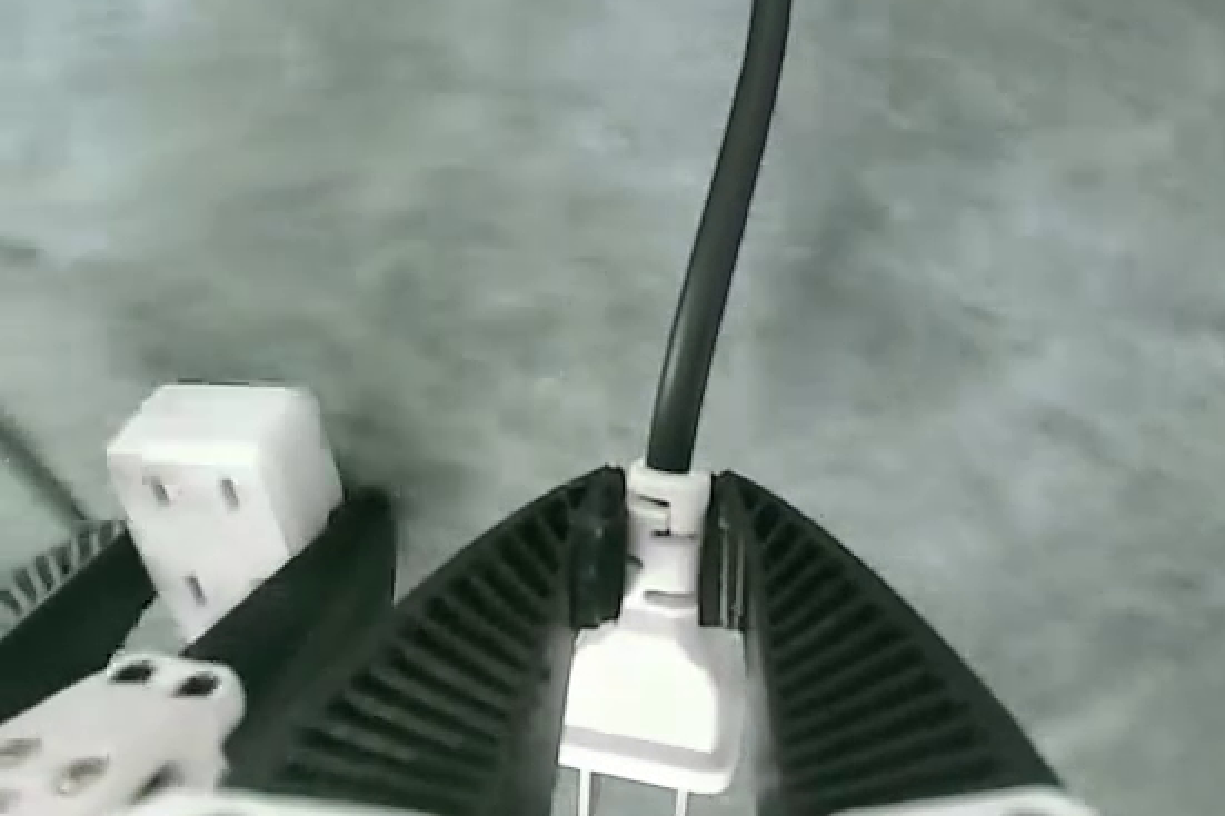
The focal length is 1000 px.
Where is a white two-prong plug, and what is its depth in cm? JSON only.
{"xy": [654, 710], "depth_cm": 12.8}
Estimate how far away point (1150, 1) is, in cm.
15.4
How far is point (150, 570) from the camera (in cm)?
17.5
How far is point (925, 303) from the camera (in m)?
0.173
